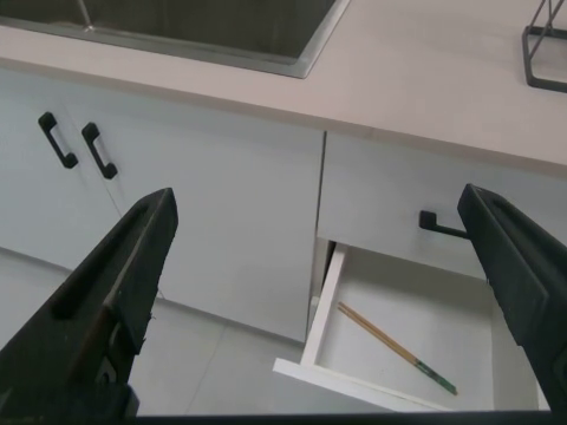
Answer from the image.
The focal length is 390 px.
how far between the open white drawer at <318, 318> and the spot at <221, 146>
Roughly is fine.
0.28 metres
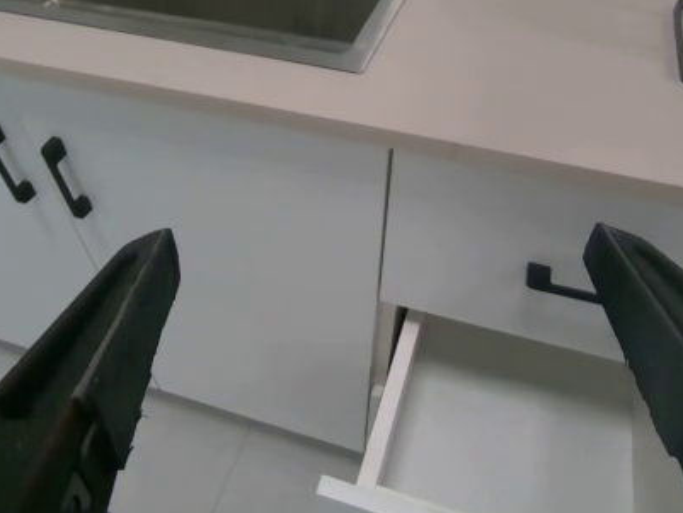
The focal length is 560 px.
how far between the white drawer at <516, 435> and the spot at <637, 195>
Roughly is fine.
0.40 metres
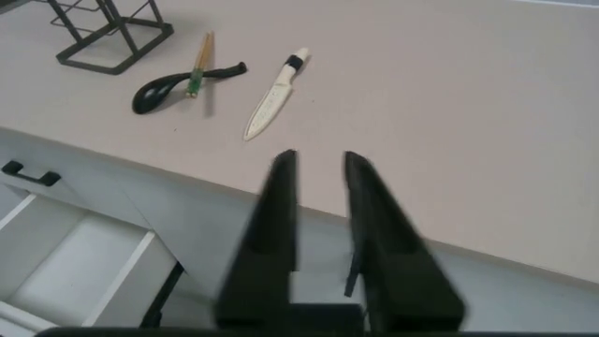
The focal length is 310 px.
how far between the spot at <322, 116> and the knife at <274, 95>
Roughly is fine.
0.07 metres
